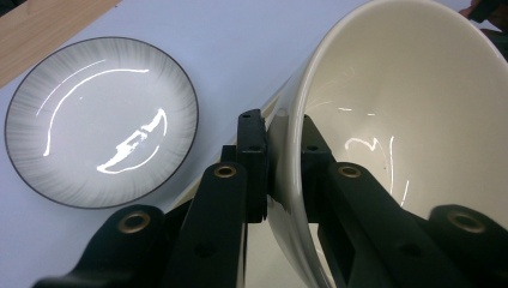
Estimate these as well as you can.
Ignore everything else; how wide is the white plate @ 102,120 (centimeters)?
18.0 cm

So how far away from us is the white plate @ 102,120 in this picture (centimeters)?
28.0 cm

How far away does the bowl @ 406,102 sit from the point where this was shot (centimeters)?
15.9 cm

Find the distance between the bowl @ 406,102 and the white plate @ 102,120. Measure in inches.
11.2 in

